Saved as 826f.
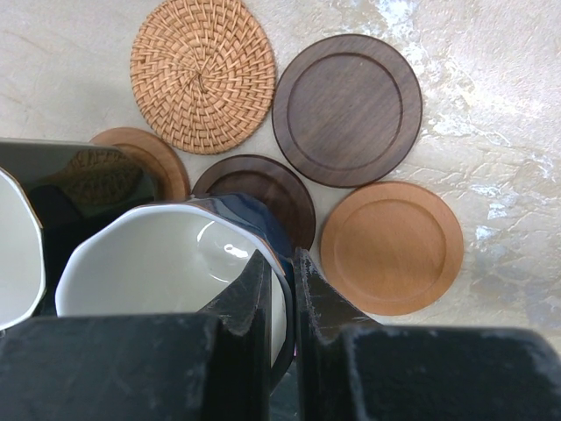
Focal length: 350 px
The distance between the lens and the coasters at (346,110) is 208 millimetres.
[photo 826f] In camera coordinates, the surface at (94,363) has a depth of 31 millimetres.
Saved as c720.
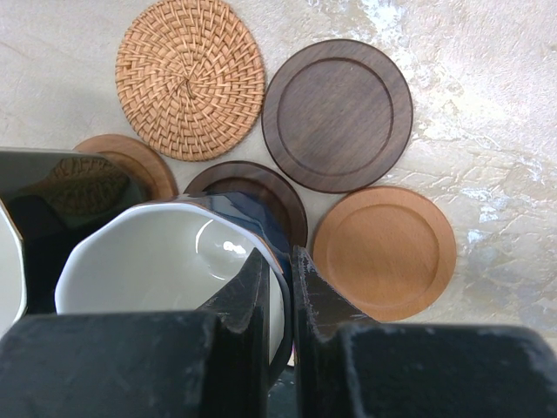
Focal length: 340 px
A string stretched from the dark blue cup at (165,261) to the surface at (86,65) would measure 154 millimetres.
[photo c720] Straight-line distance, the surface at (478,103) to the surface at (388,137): 55 millimetres.
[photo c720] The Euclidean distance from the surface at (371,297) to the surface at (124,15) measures 242 millimetres.
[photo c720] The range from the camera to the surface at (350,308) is 80 millimetres.
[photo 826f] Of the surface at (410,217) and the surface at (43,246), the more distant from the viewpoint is the surface at (410,217).
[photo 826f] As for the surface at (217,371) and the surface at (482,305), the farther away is the surface at (482,305).
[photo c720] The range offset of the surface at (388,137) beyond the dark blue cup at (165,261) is 34 millimetres.
